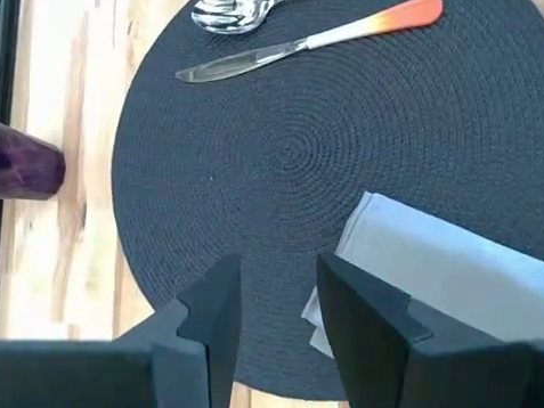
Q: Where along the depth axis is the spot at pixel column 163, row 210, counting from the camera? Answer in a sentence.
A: It's 35.1 cm away.
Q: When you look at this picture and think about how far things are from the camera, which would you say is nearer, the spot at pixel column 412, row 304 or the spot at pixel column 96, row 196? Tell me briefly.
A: Closer: the spot at pixel column 412, row 304
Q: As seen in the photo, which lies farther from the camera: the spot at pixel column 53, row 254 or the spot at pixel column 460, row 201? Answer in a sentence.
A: The more distant is the spot at pixel column 53, row 254.
